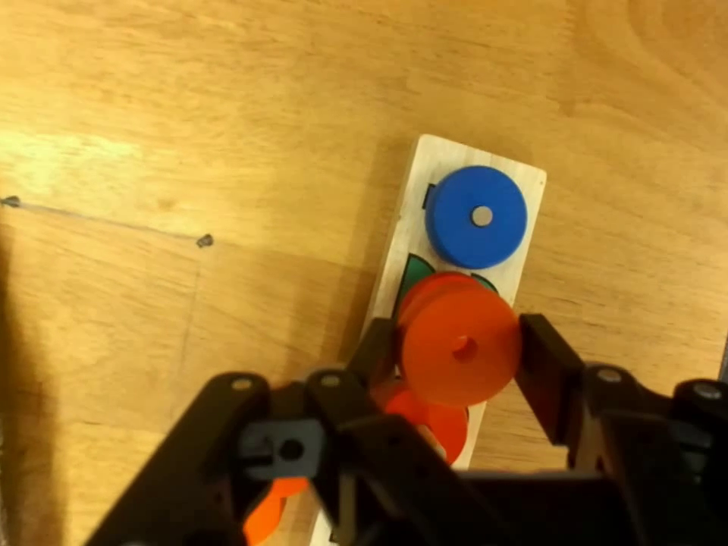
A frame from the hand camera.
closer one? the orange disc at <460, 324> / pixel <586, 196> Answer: The orange disc at <460, 324>
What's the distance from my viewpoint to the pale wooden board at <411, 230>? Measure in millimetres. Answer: About 209 millimetres
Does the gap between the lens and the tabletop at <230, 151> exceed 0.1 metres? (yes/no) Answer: Yes
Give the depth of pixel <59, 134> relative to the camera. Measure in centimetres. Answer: About 19.7 centimetres
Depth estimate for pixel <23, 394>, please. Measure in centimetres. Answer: About 20.1 centimetres
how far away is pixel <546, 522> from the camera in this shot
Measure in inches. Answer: About 3.4 inches
